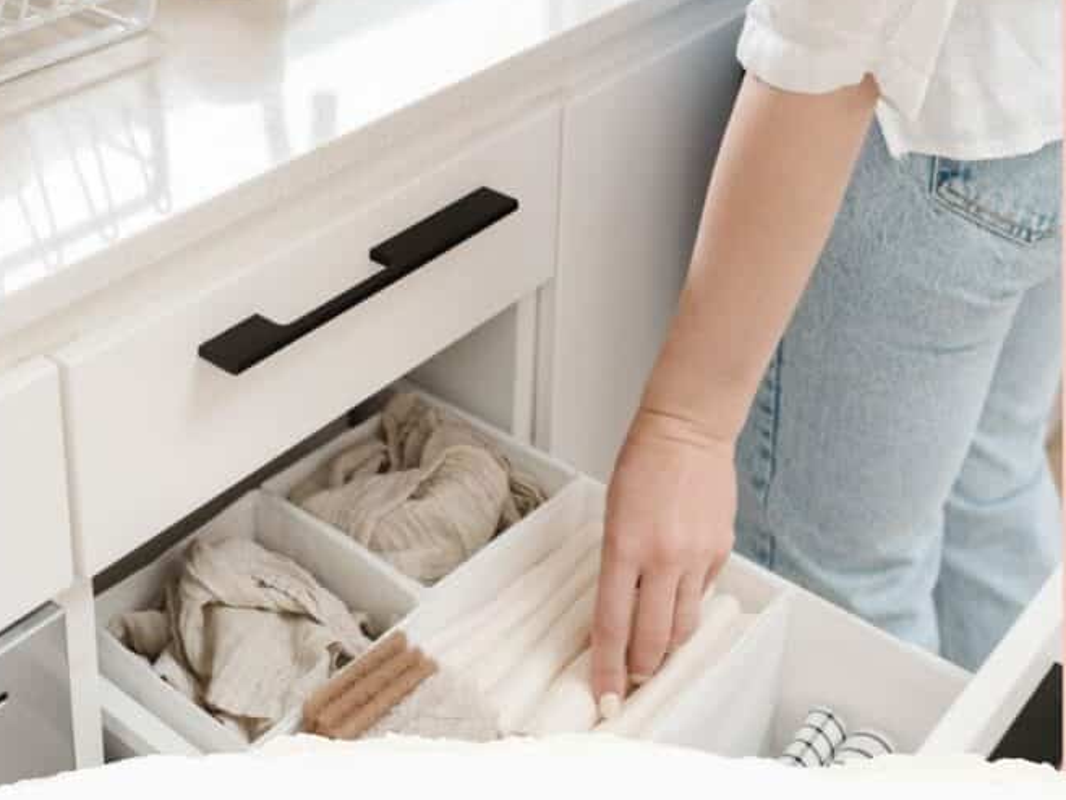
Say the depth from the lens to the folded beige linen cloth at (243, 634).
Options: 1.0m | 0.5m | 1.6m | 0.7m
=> 1.6m
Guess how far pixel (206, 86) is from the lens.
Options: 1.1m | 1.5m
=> 1.5m
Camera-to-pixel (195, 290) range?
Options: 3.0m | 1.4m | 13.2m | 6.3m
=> 1.4m
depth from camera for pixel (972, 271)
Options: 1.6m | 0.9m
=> 1.6m
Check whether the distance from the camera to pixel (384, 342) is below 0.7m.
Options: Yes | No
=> No
